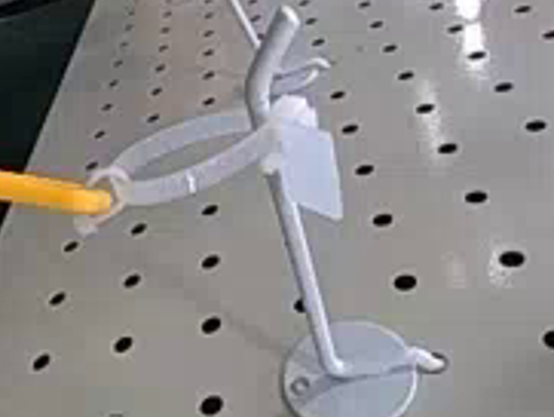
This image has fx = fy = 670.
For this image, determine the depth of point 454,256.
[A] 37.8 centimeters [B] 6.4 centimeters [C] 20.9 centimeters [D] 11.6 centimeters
C
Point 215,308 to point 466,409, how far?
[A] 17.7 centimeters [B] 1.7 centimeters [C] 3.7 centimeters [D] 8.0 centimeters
D
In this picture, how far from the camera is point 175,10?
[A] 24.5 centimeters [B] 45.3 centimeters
B
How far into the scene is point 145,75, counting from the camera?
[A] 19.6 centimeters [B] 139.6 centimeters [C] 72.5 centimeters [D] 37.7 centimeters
D
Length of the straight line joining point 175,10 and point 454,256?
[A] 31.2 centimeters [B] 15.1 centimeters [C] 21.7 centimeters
A
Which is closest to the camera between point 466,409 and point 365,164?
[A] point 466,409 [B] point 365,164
A
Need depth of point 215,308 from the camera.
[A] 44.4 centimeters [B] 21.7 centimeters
B
